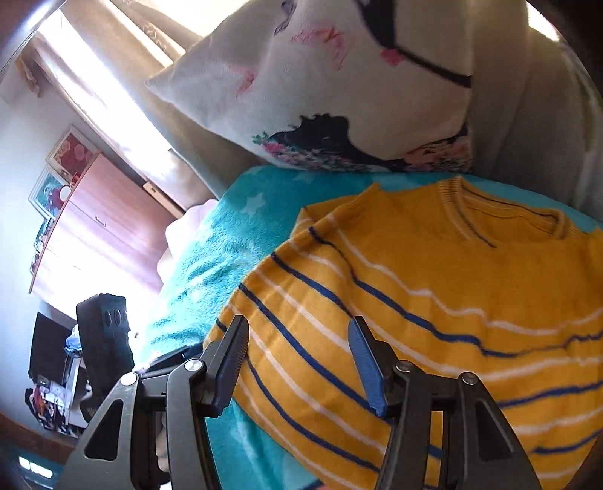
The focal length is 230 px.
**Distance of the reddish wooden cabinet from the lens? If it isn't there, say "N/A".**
1184 millimeters

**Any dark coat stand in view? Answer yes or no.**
no

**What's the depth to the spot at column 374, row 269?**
202 millimeters

